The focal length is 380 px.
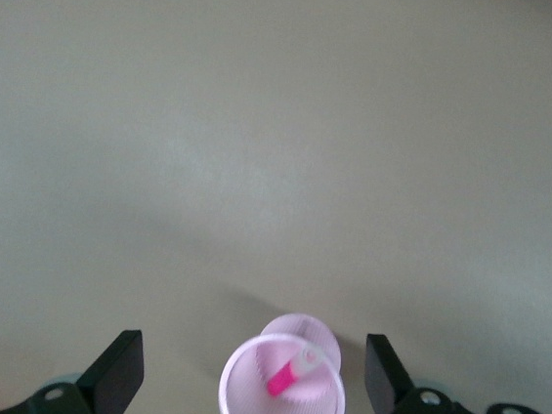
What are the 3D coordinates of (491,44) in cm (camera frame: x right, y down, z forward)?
(19.9, -15.0, 34.6)

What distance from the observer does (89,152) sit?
41.4 centimetres

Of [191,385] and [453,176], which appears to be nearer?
[453,176]

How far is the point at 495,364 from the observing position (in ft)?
1.052

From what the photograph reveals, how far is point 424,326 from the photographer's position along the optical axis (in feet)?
1.096

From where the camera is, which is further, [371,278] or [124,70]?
[124,70]

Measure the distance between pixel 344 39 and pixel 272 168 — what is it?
0.477ft

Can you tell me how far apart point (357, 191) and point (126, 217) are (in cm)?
23.9

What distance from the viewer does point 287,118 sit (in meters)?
0.376

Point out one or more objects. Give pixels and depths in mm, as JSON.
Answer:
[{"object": "pink cup", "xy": [281, 407], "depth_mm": 326}]

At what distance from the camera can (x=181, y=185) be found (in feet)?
1.280

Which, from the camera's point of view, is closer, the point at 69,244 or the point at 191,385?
the point at 191,385

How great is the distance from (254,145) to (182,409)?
271 mm

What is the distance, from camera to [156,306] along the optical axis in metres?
0.384

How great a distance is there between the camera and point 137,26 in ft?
1.369

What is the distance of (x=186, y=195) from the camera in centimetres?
38.8

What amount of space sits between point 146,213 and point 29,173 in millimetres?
152

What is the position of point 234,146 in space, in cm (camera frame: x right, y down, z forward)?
(-4.1, -6.0, 38.3)
